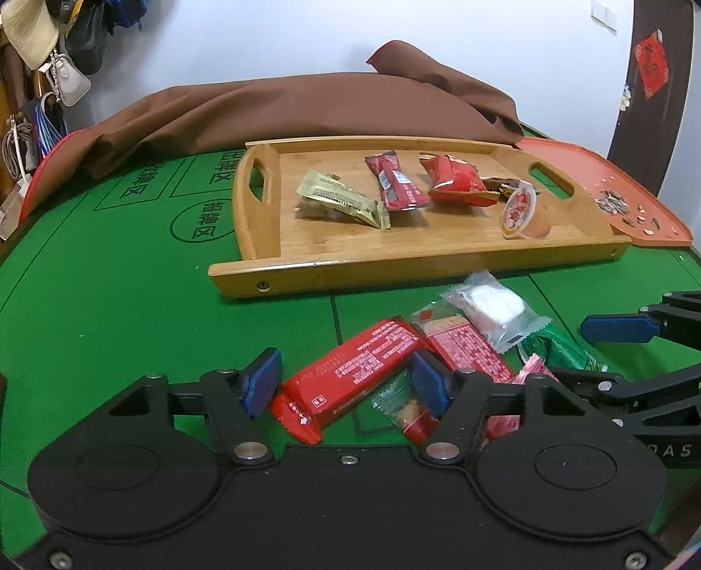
The physical width of the long red bar comes out to 1.1 in.
Measured from the camera, the farther of the wooden tray and the gold packet is the gold packet.
Comparing the long red bar with the jelly cup, the object at greater depth is the jelly cup.
Comparing how far the red bag and the brown cloth are from the camera, the nearer is the red bag.
